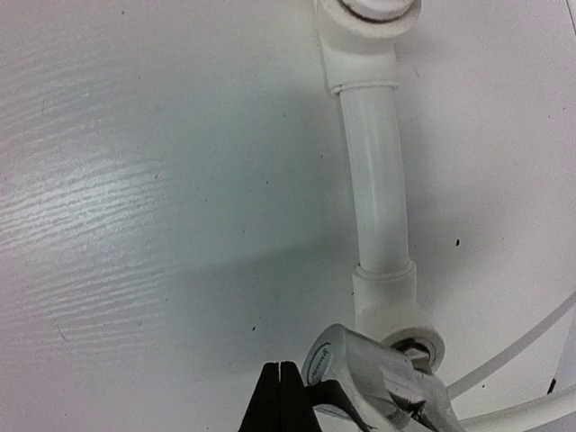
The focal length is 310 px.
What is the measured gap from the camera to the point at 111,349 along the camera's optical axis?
0.135m

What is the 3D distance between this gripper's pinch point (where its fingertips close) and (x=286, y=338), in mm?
69

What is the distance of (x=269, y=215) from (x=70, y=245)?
97 mm

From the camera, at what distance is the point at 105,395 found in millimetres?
137

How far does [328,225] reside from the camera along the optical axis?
0.511 feet

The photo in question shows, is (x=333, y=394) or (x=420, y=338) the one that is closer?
(x=333, y=394)

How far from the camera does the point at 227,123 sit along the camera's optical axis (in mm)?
134

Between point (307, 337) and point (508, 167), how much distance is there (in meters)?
0.195

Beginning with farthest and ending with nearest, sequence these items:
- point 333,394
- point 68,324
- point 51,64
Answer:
point 68,324 → point 51,64 → point 333,394

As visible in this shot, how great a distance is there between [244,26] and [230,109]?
4.2 cm

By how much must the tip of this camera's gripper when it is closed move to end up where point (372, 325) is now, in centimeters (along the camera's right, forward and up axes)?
(3.7, 3.3, 0.3)

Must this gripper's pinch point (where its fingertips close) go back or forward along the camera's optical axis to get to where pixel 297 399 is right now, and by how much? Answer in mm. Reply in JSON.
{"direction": "back", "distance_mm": 24}

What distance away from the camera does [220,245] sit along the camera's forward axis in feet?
0.467

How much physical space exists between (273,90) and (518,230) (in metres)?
0.228

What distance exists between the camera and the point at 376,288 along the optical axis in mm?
138

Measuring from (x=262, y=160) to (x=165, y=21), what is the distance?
0.082 metres

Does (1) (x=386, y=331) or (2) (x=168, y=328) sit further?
(2) (x=168, y=328)

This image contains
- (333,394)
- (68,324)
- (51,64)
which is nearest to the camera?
(333,394)

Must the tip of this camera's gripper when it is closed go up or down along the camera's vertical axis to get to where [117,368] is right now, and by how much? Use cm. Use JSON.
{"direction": "down", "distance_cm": 3.0}

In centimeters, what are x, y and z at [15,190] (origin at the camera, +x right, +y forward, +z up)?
(-12.6, 10.9, 1.2)

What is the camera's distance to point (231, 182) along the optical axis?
5.48 inches

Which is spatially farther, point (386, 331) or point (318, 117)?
point (318, 117)

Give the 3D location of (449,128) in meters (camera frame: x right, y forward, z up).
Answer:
(0.105, 0.170, 0.055)

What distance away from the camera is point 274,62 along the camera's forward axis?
0.135 meters

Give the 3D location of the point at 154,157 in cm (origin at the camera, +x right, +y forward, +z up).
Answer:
(-5.6, 12.8, 2.6)

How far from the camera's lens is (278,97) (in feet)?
0.454

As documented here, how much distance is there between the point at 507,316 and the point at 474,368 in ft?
0.187
